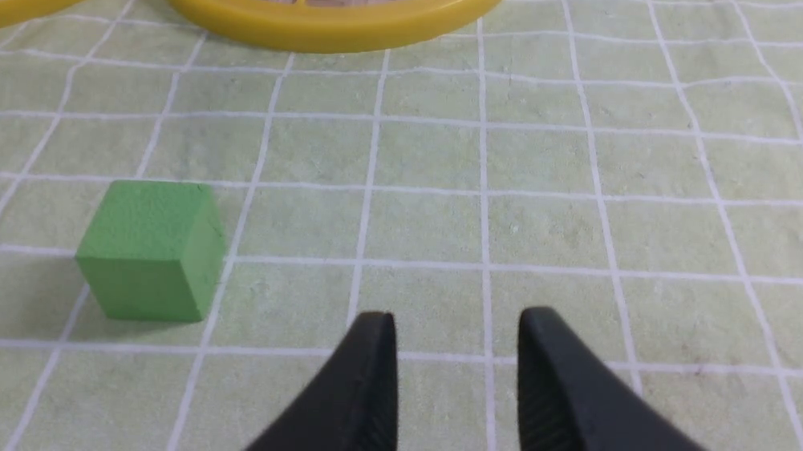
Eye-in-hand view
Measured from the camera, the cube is 0.231 meters away.
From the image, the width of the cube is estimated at 0.051 meters.
